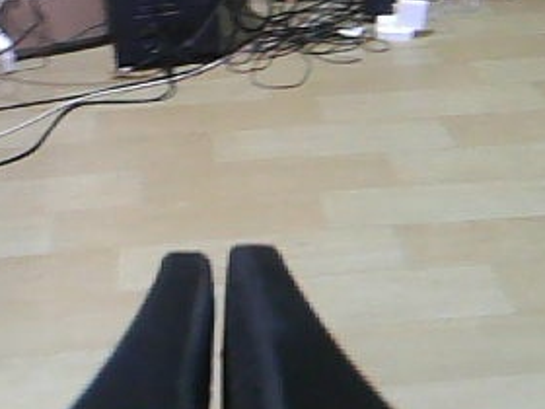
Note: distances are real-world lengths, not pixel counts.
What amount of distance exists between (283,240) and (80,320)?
35.2cm

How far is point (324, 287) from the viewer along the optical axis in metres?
1.492

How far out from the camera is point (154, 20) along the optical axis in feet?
6.721

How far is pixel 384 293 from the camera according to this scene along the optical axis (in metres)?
1.485

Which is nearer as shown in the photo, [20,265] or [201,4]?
[20,265]

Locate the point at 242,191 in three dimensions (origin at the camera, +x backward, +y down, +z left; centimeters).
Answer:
(-170.3, -2.2, 5.3)

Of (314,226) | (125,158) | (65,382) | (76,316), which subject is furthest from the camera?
(125,158)

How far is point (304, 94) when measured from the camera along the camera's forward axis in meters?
2.009

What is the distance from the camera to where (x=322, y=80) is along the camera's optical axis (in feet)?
6.771

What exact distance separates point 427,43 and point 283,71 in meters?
0.359

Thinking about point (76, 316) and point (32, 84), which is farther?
point (32, 84)

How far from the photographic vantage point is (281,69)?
2.112 meters

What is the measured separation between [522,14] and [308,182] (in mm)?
1015

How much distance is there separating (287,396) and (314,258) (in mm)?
1484

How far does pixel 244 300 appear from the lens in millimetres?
77

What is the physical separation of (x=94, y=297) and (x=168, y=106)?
615mm

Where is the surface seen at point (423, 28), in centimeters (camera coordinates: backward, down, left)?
(-226.8, -41.7, -35.9)

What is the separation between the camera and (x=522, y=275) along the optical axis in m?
1.523

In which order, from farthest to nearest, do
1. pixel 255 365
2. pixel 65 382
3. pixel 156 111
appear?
pixel 156 111
pixel 65 382
pixel 255 365

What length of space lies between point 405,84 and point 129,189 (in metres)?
0.665

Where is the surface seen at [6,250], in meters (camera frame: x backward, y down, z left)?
(-1.577, 0.075, 0.434)

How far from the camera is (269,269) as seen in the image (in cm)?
11.8

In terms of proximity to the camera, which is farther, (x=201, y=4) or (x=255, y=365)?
(x=201, y=4)
